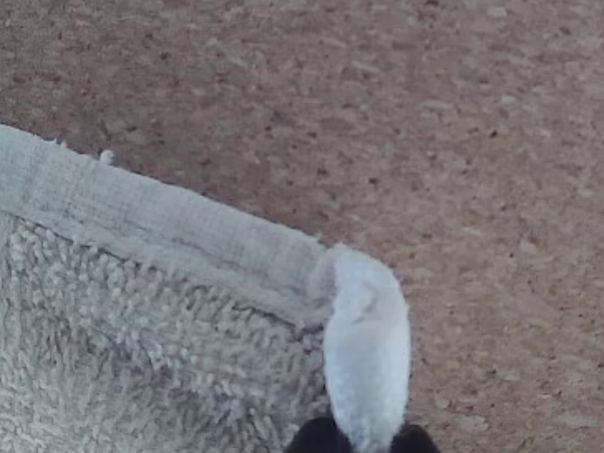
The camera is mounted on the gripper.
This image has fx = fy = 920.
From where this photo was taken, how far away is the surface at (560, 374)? 9.8cm
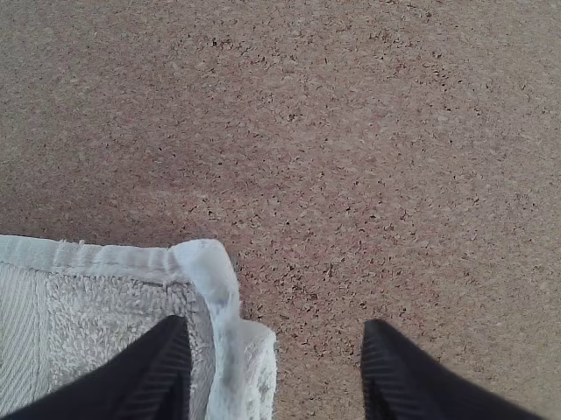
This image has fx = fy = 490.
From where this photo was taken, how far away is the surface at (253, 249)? 14.2cm
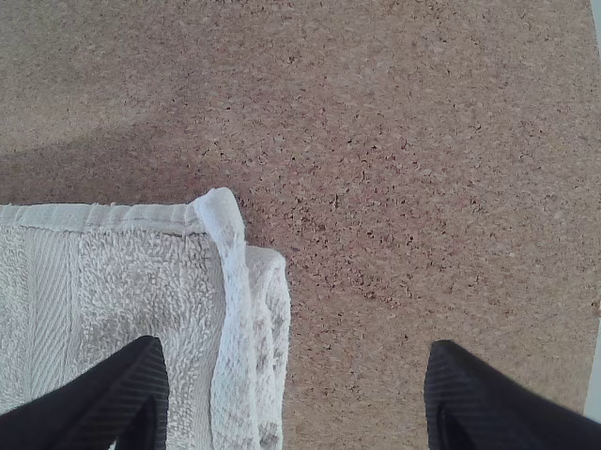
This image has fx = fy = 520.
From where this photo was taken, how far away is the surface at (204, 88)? 16.0cm
